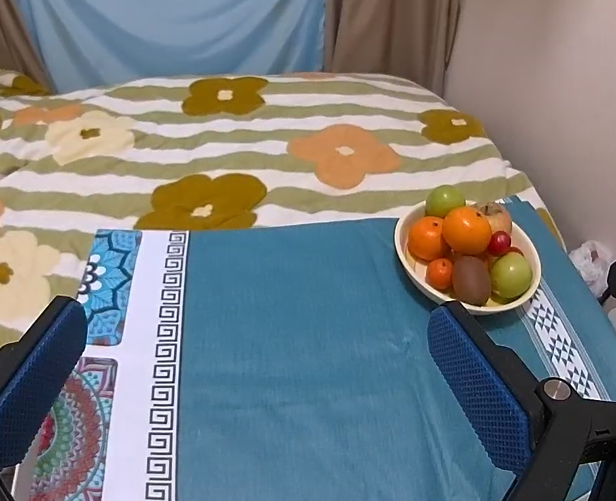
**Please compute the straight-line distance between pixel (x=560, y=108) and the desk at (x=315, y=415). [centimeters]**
109.8 cm

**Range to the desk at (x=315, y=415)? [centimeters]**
35.3 cm

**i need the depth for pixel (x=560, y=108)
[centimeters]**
96.8 cm

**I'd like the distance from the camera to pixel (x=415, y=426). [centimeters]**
34.8 cm

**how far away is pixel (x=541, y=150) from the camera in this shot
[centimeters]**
109.0 cm

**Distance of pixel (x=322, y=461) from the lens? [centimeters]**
32.0 cm

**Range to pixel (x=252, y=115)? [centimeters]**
112.9 cm

